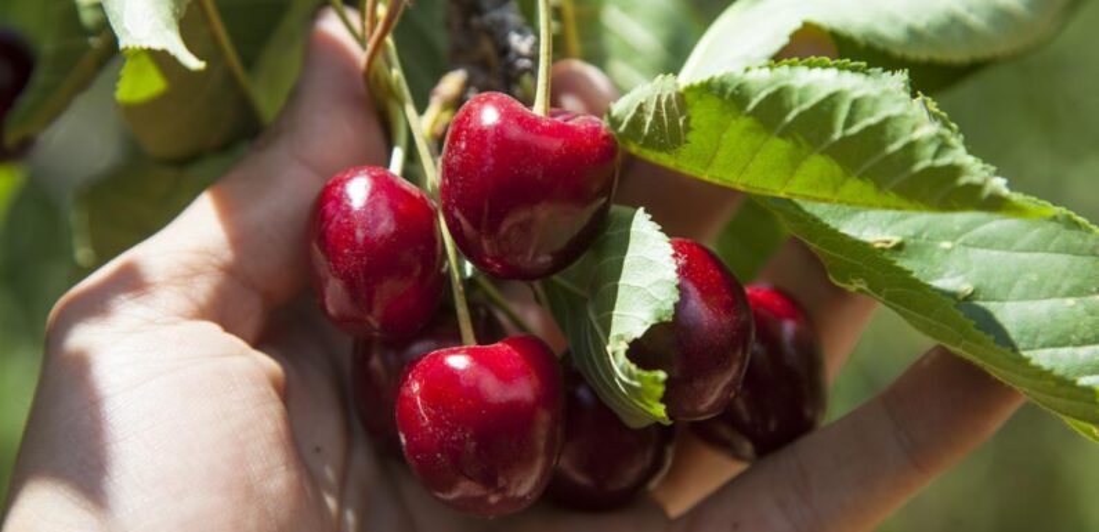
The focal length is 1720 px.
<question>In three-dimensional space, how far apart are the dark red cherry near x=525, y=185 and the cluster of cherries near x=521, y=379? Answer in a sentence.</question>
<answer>The distance separating the dark red cherry near x=525, y=185 and the cluster of cherries near x=521, y=379 is roughly 0.027 meters.</answer>
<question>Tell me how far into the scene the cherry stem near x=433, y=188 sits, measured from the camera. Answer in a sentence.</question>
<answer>The picture puts the cherry stem near x=433, y=188 at a depth of 0.252 meters.</answer>
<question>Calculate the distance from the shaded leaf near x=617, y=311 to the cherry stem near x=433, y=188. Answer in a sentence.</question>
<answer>The vector from the shaded leaf near x=617, y=311 to the cherry stem near x=433, y=188 has a length of 0.038 meters.</answer>
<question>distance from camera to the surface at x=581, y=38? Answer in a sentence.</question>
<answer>The camera is separated from the surface at x=581, y=38 by 0.327 meters.</answer>
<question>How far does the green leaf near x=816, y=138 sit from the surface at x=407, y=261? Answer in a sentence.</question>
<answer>The distance of the surface at x=407, y=261 from the green leaf near x=816, y=138 is about 0.061 meters.</answer>
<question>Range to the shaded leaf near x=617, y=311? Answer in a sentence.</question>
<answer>The shaded leaf near x=617, y=311 sits 0.230 meters from the camera.</answer>
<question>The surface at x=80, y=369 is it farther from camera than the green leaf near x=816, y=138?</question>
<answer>yes</answer>
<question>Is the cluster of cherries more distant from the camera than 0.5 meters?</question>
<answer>no</answer>
